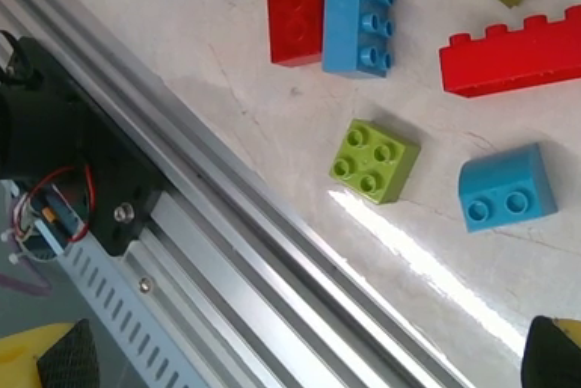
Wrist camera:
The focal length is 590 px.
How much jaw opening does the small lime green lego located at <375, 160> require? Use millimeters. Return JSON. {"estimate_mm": 34}
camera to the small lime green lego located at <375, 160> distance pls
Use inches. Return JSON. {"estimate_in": 11.0}
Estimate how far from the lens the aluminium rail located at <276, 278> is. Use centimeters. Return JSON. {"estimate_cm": 33.5}
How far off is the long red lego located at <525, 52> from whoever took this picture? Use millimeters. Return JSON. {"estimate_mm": 235}
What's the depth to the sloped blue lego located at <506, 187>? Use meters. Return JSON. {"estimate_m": 0.238}
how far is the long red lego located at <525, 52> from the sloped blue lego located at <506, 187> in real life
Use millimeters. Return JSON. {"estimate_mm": 55}
